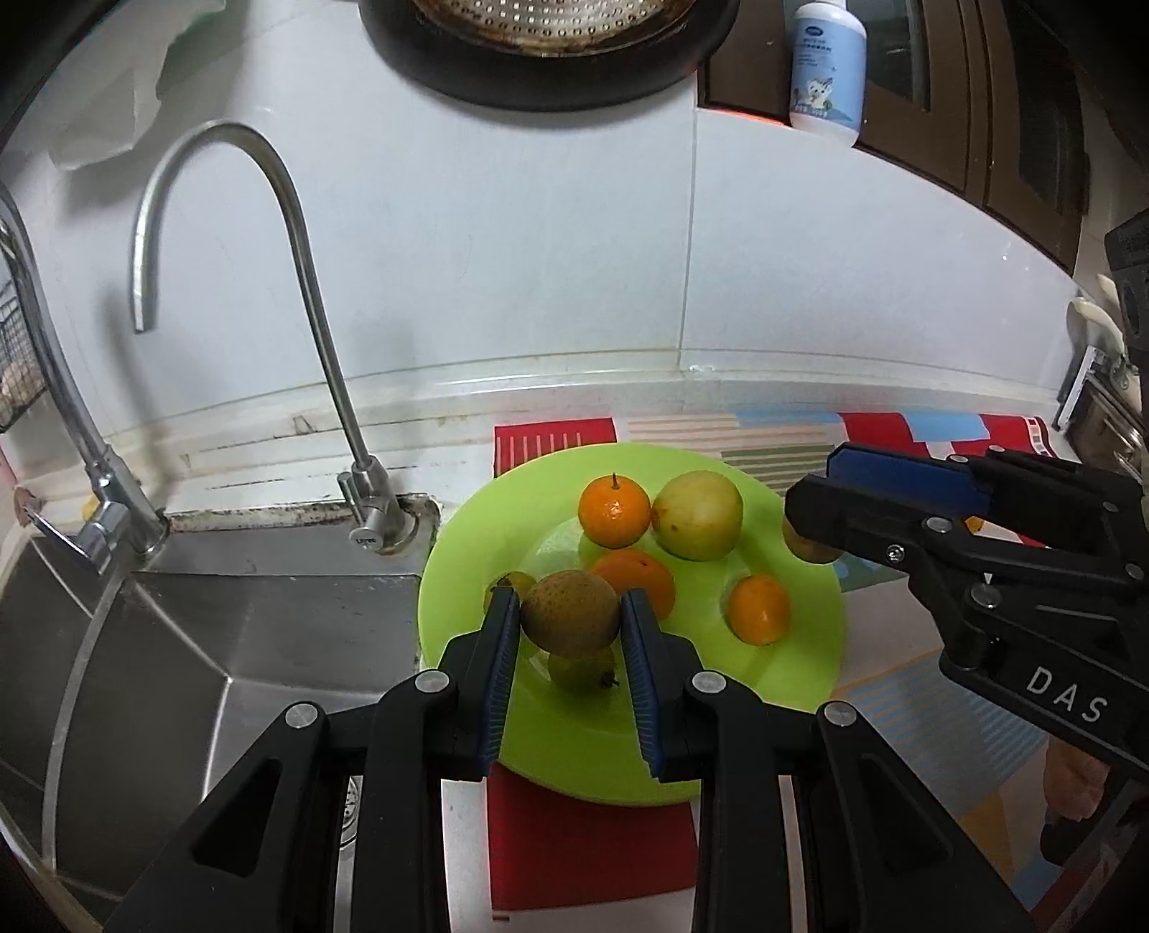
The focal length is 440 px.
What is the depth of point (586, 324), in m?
0.301
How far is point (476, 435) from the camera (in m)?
0.328
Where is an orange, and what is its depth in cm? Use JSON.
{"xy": [612, 503], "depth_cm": 23.1}
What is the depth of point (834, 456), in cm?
12.9
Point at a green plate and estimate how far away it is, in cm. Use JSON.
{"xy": [576, 746], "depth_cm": 15.7}
